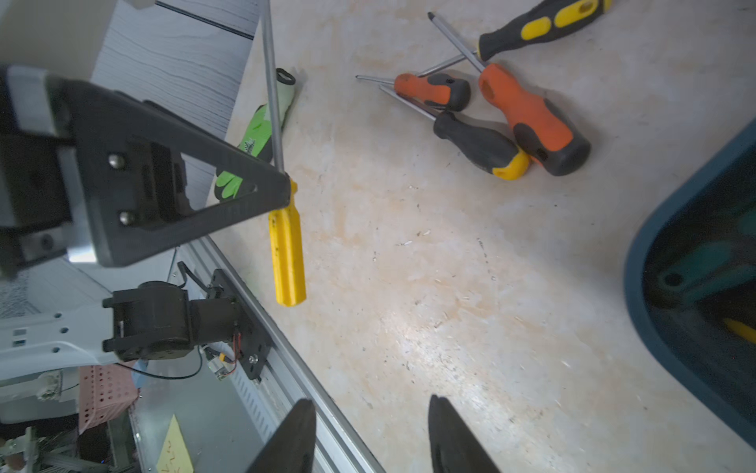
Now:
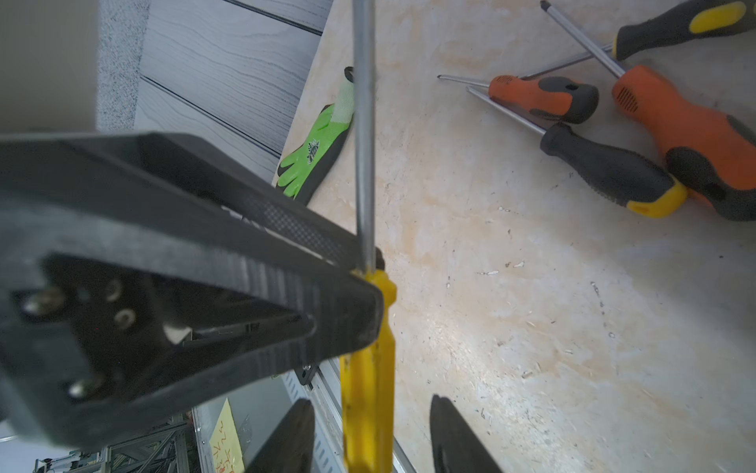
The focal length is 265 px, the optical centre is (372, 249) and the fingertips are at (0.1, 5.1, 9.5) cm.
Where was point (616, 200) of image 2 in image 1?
[486, 169]
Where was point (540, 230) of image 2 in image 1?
[440, 201]
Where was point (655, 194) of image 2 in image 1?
[507, 160]
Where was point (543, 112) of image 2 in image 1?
[433, 102]
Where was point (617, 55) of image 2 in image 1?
[481, 57]
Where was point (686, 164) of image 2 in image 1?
[524, 136]
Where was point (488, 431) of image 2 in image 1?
[413, 380]
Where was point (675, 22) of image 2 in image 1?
[513, 31]
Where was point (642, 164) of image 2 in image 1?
[499, 138]
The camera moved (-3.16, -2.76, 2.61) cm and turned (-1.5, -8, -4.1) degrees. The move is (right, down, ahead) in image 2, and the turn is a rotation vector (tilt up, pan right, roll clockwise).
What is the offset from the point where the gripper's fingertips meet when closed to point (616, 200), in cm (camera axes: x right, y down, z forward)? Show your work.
In image 1: (486, 169)
Lens distortion: small
Corrected for the turn = (486, 169) rotated by (1.5, 8, 4.1) degrees = (541, 165)
Shift in x = 541 − 616 = -75 px
Pixels from centre = 541 − 372 = 169 px
Depth = (focal length × move right − pixels from centre × move ahead) ÷ shift = (265 × (-3.16) − 169 × 2.61) ÷ (-75) = (-837.4 − 441.09) ÷ (-75) = -1278.49 ÷ (-75) = 17.0 cm
Right of the camera ≈ 15.6 cm
Down from the camera ≈ -3.0 cm
From the fingertips = (right, down, depth) − fingertips = (15.6, -3.0, 17.0) − (0.1, 5.1, 9.5) = (15.5, -8.1, 7.5) cm
Would the fingertips close on that exact spot? no
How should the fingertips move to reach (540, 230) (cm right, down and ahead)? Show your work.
In image 1: (440, 201)
Lens distortion: small
Corrected for the turn = (440, 201) rotated by (1.5, 8, 4.1) degrees = (485, 198)
Shift in x = 485 − 540 = -55 px
Pixels from centre = 485 − 372 = 113 px
Depth = (focal length × move right − pixels from centre × move ahead) ÷ shift = (265 × (-3.16) − 113 × 2.61) ÷ (-55) = (-837.4 − 294.93) ÷ (-55) = -1132.33 ÷ (-55) = 20.6 cm
Right of the camera = (x − centre x) × depth ÷ focal length = (540 − 372) × 20.6 ÷ 265 = 13.1 cm
Down from the camera = (y − centre y) × depth ÷ focal length = (230 − 249) × 20.6 ÷ 265 = -1.5 cm
From the fingertips = (right, down, depth) − fingertips = (13.1, -1.5, 20.6) − (0.1, 5.1, 9.5) = (13.0, -6.6, 11.1) cm
Would the fingertips close on that exact spot? no
